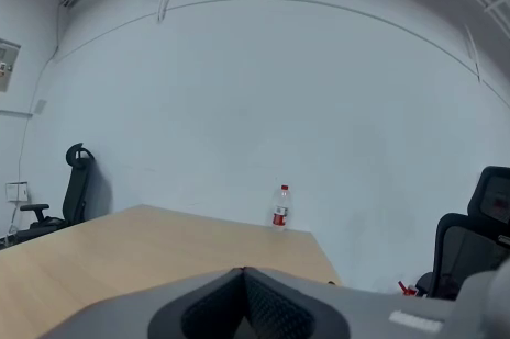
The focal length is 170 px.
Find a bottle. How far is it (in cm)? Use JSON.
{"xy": [283, 205], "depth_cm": 77.5}
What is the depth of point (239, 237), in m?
0.677
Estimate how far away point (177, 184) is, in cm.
89.7
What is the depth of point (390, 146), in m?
0.721
